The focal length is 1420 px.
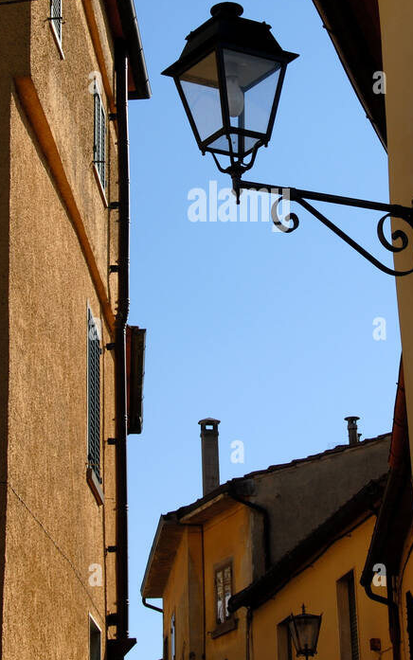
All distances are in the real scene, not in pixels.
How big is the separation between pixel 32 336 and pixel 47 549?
170cm

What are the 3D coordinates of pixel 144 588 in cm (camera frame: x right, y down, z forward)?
(-152, 632, 3529)

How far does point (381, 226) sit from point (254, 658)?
62.3ft

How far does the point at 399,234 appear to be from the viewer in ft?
27.3

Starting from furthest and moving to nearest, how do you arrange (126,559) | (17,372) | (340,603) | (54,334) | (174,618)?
(174,618) → (340,603) → (126,559) → (54,334) → (17,372)

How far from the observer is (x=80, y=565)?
13399mm

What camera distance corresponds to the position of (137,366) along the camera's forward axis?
17.7 meters

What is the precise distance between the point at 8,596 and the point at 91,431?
496 cm

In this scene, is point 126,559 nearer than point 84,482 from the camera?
No

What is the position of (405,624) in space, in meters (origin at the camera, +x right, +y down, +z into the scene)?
(2.21, 3.25, 15.88)

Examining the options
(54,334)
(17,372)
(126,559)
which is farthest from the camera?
(126,559)

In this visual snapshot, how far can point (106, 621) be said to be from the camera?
15.7 metres

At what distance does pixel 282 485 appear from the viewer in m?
28.1

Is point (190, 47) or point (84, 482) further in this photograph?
point (84, 482)

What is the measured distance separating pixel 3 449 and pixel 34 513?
1.07m

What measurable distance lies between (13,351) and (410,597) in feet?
22.5

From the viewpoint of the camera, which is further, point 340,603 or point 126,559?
point 340,603

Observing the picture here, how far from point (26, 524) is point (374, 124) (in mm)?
4490

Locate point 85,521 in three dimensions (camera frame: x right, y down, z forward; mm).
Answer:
(-1152, 1823, 13738)

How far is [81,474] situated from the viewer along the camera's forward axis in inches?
532

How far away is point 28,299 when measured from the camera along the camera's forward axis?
1098cm

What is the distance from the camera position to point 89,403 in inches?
565

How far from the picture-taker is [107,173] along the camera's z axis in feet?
53.2
